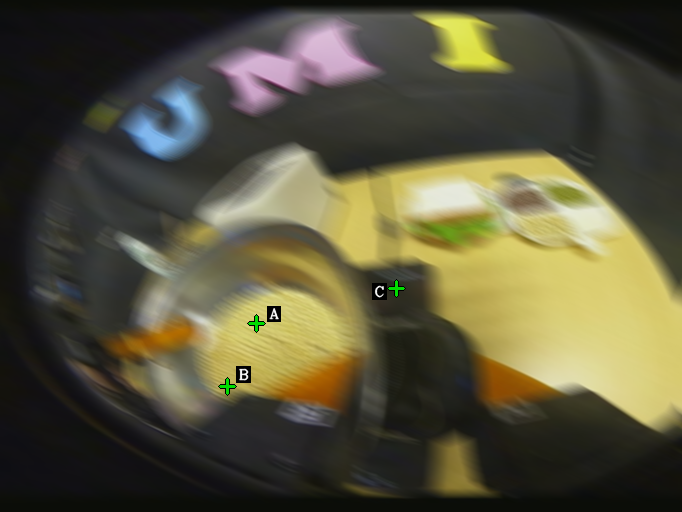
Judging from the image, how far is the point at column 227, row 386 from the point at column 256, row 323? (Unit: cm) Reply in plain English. Looks like 8.8 centimetres.
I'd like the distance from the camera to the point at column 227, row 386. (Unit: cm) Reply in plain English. The depth is 18.0 centimetres.
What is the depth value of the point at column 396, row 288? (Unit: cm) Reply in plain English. Approximately 20.6 centimetres.
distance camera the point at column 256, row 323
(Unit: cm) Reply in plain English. The point at column 256, row 323 sits about 22.1 centimetres away.
